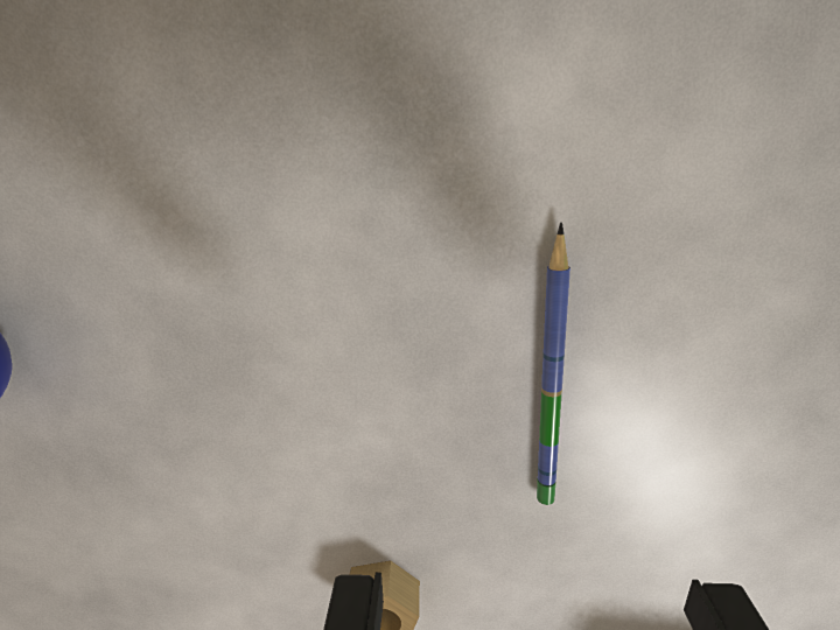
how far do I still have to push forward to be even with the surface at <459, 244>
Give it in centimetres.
approximately 6.6 cm

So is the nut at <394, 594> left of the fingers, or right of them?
left

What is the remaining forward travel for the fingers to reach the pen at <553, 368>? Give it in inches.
approximately 2.4 in

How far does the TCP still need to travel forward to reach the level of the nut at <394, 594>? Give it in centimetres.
approximately 5.5 cm

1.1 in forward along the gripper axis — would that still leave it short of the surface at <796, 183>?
yes

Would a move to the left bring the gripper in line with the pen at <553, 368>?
no

